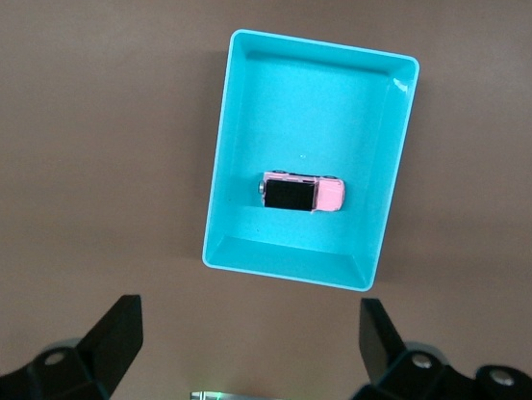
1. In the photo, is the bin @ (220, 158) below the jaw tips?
no
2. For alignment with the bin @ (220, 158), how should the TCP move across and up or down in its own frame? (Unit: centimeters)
left by 6.4; up by 3.5
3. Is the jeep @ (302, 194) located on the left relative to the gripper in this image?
no
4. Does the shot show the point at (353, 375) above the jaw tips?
no
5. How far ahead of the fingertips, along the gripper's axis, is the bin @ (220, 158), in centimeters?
35.1
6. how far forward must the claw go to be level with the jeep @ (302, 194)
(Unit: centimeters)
37.9
